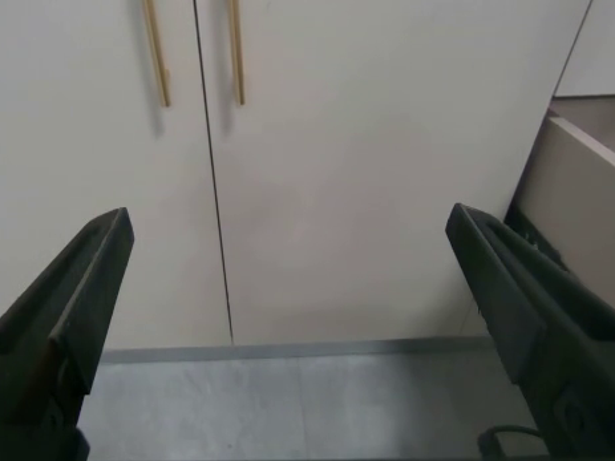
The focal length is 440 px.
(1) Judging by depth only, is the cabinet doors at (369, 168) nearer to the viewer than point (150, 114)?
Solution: no
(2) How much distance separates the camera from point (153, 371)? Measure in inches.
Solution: roughly 31.0 in
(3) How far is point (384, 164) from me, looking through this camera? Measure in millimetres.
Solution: roughly 555 mm
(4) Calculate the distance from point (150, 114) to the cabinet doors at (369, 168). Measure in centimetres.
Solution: roughly 27.3 cm
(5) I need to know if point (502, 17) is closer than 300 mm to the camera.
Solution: no
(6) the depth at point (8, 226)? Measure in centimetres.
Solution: roughly 52.3 cm
